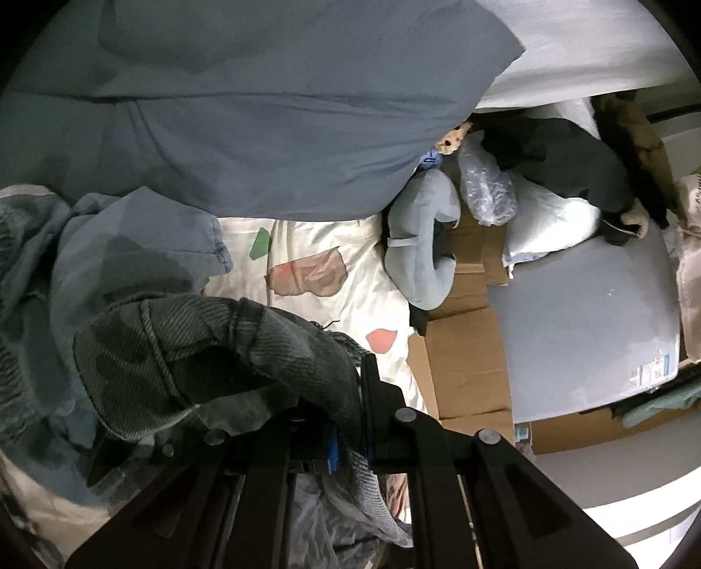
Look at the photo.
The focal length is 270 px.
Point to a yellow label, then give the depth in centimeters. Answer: I can't find the yellow label in this picture.
Give a pixel on the grey neck pillow, and its distance along the optical axis in centimeters. Answer: x=420, y=244, 44cm
